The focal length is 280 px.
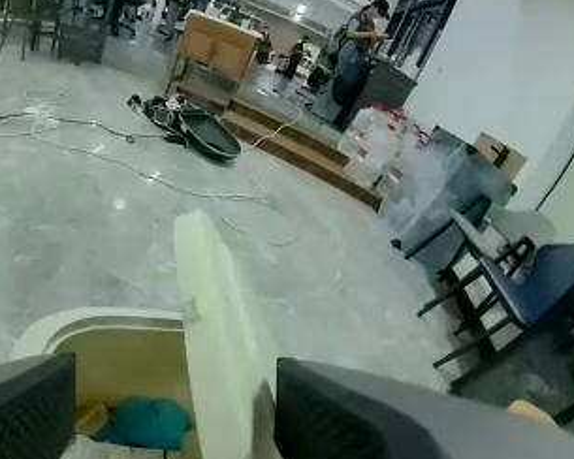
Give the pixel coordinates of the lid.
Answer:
[224, 352]

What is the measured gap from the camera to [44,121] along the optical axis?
100.8 centimetres

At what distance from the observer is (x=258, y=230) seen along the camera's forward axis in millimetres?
1280

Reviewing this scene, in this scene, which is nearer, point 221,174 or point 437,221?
point 221,174

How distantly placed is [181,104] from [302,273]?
128.0cm

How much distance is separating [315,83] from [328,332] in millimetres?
3242

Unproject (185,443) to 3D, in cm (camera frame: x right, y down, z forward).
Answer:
(-14.3, 37.2, 40.4)

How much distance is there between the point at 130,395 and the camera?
38.2 centimetres

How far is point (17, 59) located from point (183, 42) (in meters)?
1.497

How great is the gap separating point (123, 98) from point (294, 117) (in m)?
1.556

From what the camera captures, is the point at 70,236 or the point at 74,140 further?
the point at 74,140

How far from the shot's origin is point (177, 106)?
156.2 cm

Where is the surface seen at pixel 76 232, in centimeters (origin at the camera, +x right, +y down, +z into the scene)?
(-62.6, 1.1, 69.7)

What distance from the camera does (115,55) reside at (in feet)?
7.315

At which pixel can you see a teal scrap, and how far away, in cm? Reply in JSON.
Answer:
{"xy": [142, 420], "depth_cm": 37.7}

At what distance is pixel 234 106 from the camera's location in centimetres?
232.5

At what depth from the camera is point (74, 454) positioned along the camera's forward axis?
278 millimetres

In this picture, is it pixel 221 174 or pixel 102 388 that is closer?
pixel 102 388

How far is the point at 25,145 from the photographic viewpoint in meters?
0.816
